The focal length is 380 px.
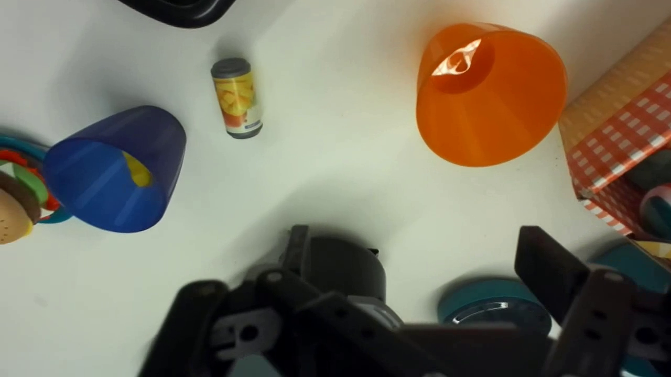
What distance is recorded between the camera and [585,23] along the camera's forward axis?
25.4cm

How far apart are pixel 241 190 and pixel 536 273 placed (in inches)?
10.27

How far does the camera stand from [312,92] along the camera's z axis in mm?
289

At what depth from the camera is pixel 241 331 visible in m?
0.113

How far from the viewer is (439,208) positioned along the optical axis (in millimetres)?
352

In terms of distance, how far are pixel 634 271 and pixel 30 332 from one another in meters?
0.680

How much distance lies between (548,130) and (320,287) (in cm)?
19.8

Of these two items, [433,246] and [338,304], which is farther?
[433,246]

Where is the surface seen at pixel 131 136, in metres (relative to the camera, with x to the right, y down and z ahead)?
(-0.132, -0.034, 0.247)

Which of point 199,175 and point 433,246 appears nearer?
point 199,175

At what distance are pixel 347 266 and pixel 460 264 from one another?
5.20 inches

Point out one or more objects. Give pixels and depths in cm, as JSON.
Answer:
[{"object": "black tray", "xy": [189, 18], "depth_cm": 23.4}, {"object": "dark blue cup", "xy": [116, 169], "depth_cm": 29.4}, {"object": "orange cup", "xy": [493, 102], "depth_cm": 25.5}]

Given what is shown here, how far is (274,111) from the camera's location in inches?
11.78

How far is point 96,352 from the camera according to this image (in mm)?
521

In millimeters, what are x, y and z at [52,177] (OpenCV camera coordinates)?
(-185, -8, 250)

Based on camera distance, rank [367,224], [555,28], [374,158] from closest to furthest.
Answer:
[555,28] → [374,158] → [367,224]

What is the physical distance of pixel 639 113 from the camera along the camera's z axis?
211 millimetres

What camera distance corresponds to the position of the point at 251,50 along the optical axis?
271 mm
